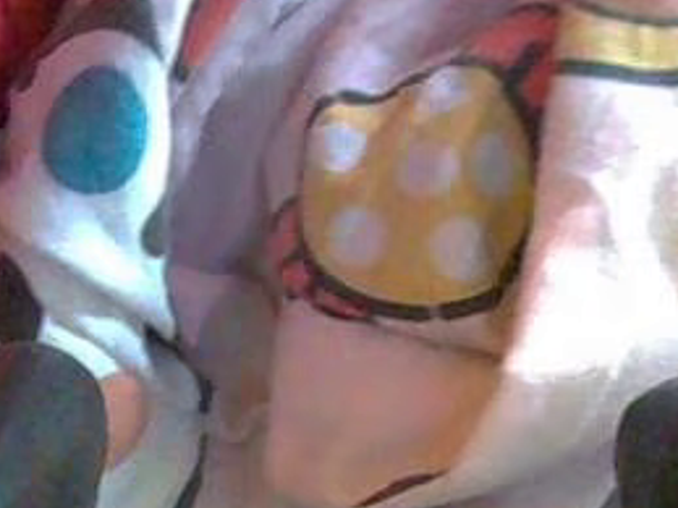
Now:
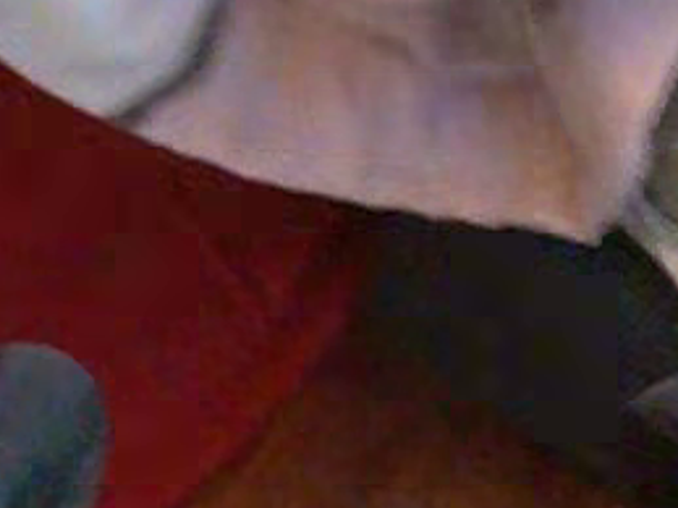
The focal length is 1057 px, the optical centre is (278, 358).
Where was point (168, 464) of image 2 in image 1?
out of view
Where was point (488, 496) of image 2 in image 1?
out of view
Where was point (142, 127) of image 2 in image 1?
out of view
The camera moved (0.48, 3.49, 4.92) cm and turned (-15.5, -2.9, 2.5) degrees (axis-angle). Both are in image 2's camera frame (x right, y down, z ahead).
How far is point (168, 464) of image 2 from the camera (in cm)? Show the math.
Same point in image 1: out of view, so can't triangulate
Estimated depth ≈ 53.3 cm
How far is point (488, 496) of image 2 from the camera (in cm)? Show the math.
Same point in image 1: out of view, so can't triangulate
Estimated depth ≈ 57.3 cm
